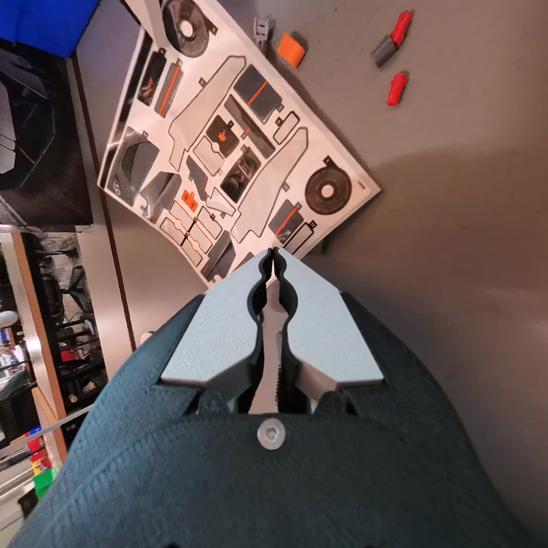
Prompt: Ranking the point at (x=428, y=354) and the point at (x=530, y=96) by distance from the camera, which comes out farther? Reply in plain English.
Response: The point at (x=428, y=354), by depth.

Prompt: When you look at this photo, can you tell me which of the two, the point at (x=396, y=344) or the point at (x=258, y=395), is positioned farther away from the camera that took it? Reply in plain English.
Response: The point at (x=258, y=395) lies farther out.

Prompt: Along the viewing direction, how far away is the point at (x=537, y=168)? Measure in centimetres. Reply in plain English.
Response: It's roughly 8.0 centimeters from the lens.

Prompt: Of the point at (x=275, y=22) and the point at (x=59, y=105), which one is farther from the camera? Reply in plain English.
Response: Probably the point at (x=59, y=105).

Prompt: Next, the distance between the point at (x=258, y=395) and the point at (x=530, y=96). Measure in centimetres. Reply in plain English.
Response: They're about 21.9 centimeters apart.

